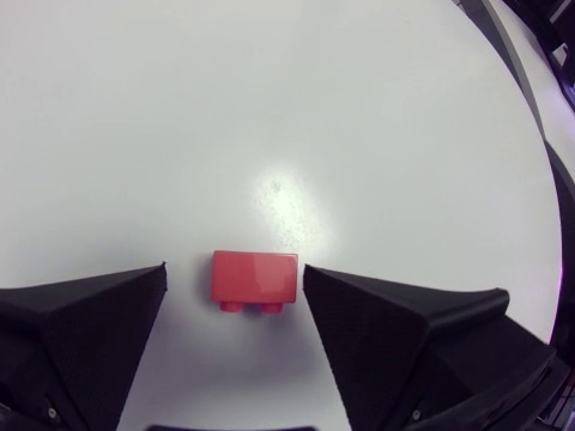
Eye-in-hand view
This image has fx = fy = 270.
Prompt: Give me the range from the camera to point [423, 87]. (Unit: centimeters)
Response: about 17.4 cm

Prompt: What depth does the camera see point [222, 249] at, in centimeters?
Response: about 12.5 cm

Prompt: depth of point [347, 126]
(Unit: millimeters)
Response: about 151 mm

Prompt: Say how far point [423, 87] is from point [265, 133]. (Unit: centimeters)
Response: about 13.5 cm

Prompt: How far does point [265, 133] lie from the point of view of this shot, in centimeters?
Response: about 13.8 cm

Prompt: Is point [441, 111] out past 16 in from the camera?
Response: no

